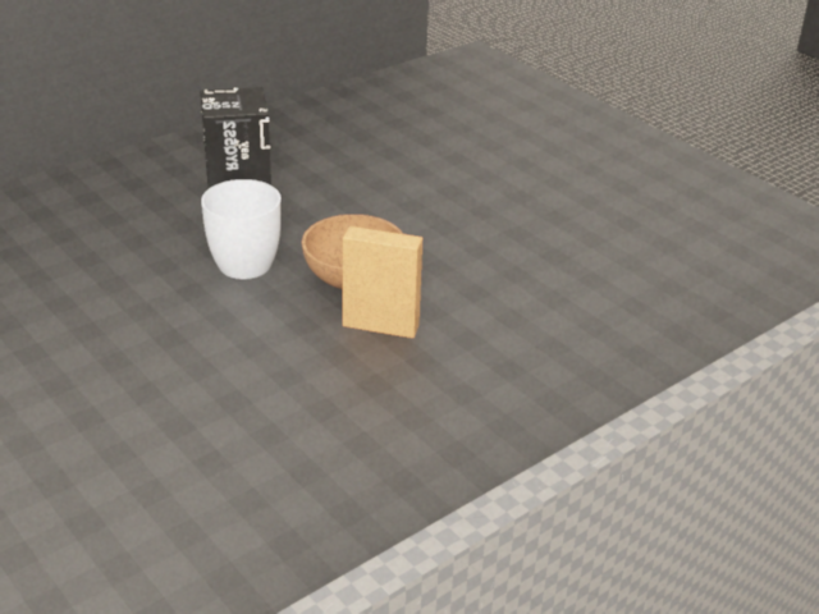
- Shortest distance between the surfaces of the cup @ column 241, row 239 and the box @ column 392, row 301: 3.9 in
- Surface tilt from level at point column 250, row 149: 90 deg
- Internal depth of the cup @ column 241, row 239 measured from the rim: 2.7 in
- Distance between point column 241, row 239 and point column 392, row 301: 6.5 in
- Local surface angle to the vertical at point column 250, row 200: 2 deg
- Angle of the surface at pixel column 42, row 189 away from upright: 90 deg
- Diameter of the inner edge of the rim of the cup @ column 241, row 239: 2.9 in
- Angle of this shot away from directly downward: 54 deg
